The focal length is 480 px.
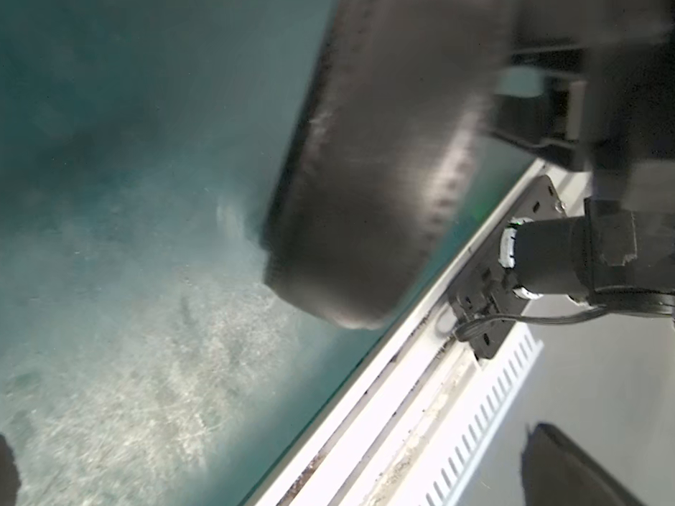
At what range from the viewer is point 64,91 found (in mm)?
235

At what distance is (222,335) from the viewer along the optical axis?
293mm

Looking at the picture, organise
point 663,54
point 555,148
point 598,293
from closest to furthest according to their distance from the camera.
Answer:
point 663,54, point 555,148, point 598,293

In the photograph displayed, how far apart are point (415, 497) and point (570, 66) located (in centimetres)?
32.5

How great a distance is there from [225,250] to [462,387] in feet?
0.794

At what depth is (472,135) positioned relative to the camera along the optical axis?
0.366ft

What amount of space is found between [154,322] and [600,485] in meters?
0.229

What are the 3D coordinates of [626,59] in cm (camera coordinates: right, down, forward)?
(7.4, -4.8, 13.6)

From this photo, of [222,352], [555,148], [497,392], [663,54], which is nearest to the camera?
[663,54]

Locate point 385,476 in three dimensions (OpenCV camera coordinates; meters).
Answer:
(0.030, 0.146, 0.371)

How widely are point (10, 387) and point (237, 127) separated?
19.0 centimetres

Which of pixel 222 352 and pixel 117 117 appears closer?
pixel 117 117

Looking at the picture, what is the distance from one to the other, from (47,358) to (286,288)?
171 mm

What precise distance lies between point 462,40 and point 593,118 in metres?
0.057

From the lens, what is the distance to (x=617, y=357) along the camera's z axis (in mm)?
617

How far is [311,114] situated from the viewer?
0.355 ft

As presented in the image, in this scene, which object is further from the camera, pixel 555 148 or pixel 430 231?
pixel 555 148

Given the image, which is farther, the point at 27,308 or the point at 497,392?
the point at 497,392

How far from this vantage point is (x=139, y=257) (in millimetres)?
260

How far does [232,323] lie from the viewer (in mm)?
298

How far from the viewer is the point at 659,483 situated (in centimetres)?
64.8

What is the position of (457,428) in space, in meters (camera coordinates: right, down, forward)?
(0.091, 0.129, 0.426)

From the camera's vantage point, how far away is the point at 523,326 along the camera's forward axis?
50.3cm
